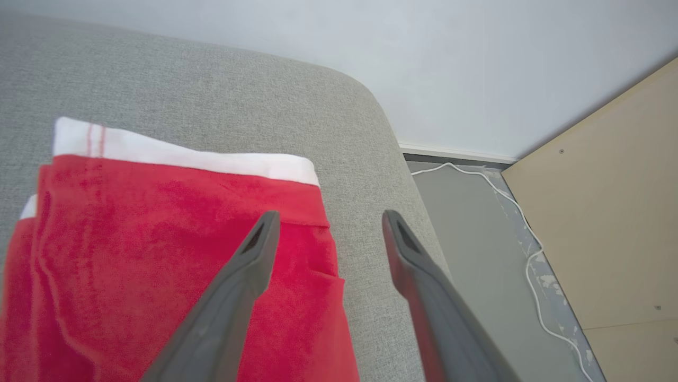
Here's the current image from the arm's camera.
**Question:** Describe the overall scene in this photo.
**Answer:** A red cloth item with a white edge lies on a grey fabric surface that looks like upholstered furniture, with two dark gripper fingers in front. To the right, a white cable runs along a grey floor between a pale wall and a light wood-coloured panel.

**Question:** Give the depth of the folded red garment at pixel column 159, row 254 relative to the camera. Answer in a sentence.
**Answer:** From where the picture was taken, the folded red garment at pixel column 159, row 254 is about 11.2 cm away.

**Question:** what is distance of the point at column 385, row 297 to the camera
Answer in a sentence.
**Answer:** The depth of the point at column 385, row 297 is 20.7 cm.

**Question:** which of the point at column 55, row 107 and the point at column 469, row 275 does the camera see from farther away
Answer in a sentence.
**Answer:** Between the point at column 55, row 107 and the point at column 469, row 275, the greater distance from the camera belongs to the point at column 469, row 275.

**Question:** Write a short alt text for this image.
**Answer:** Two gripper fingers reach over a grey upholstered surface holding a piece of red and white fabric.

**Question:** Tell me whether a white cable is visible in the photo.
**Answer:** Yes, a white cable is visible on the right side.

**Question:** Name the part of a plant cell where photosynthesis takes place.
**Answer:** The chloroplast

